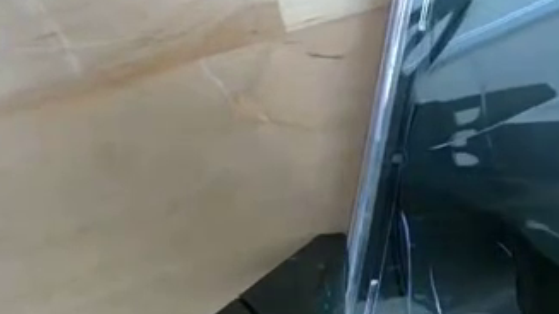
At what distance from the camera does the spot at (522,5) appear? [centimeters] The depth of the spot at (522,5) is 9.8 cm.
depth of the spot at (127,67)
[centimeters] From where the picture was taken, the spot at (127,67) is about 9.7 cm away.
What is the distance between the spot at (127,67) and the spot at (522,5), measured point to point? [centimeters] The direct distance between the spot at (127,67) and the spot at (522,5) works out to 7.2 cm.
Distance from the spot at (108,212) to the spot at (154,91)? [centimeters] The segment joining the spot at (154,91) and the spot at (108,212) has a length of 2.2 cm.
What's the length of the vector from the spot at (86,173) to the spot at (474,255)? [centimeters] The spot at (86,173) and the spot at (474,255) are 7.2 cm apart.
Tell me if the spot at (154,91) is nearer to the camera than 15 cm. Yes
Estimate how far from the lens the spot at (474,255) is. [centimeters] Measured from the camera, the spot at (474,255) is 10.5 cm away.
